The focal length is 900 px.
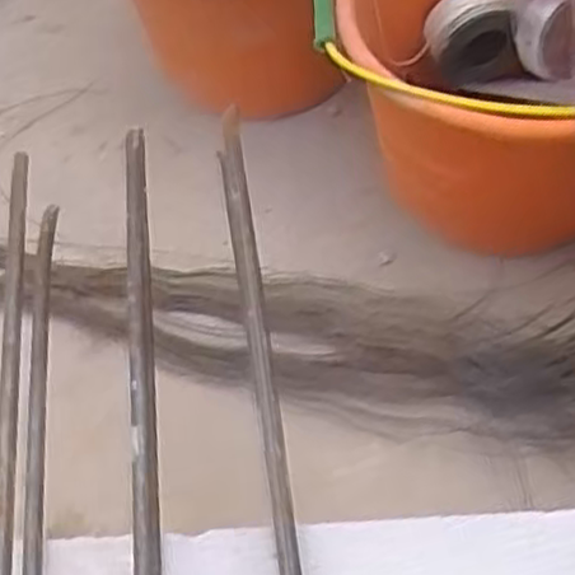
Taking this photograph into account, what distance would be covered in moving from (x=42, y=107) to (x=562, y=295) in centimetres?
59.8

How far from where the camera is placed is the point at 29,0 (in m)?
1.138

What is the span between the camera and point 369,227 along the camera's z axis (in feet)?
2.864

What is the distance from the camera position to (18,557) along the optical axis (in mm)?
473

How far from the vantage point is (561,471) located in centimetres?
71.1

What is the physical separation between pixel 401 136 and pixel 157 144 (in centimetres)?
31.4

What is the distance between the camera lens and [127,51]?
1.072m

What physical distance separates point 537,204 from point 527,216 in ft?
0.062

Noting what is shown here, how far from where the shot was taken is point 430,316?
802mm

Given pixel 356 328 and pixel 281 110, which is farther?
pixel 281 110

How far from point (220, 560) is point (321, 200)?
18.67 inches

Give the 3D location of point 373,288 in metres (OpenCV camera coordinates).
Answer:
(0.076, 0.000, 0.814)

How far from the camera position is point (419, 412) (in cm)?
75.2

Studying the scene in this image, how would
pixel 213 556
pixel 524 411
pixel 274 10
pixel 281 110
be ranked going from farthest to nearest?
pixel 281 110
pixel 274 10
pixel 524 411
pixel 213 556

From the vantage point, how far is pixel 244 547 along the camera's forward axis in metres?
0.480

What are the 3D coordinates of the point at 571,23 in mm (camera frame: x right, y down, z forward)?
(247, -231, 794)

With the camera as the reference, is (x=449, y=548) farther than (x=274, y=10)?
No

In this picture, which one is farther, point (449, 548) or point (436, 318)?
point (436, 318)

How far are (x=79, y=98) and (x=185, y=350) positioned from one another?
36.8cm

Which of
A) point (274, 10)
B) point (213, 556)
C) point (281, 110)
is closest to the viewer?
point (213, 556)

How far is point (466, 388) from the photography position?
75.9 cm

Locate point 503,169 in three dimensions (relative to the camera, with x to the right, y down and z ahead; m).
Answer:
(0.177, -0.098, 0.755)

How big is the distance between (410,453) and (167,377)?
0.703ft
